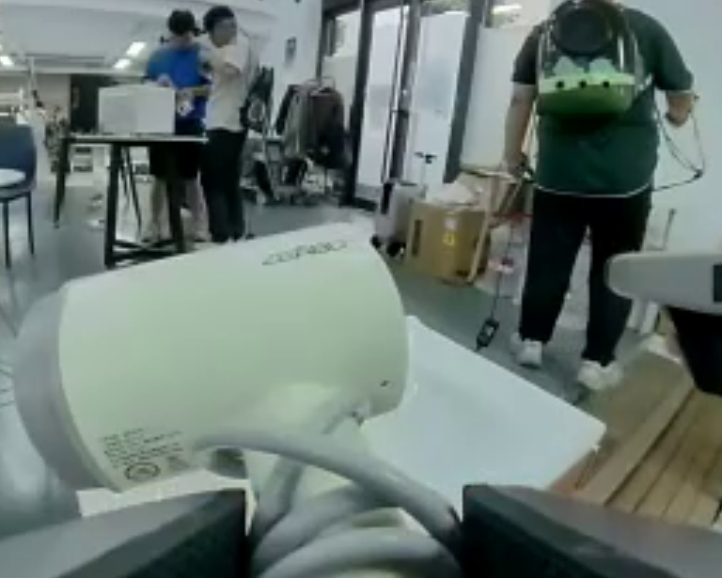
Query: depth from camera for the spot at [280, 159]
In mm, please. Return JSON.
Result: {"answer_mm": 5000}
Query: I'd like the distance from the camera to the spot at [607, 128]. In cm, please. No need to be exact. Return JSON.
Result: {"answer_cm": 126}
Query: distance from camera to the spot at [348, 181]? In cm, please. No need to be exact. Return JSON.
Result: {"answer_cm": 484}
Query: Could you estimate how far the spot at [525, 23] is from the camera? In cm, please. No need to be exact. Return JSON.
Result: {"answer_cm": 300}
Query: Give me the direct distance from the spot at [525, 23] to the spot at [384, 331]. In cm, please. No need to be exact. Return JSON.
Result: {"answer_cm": 384}
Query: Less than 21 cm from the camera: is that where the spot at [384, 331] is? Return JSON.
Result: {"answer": true}
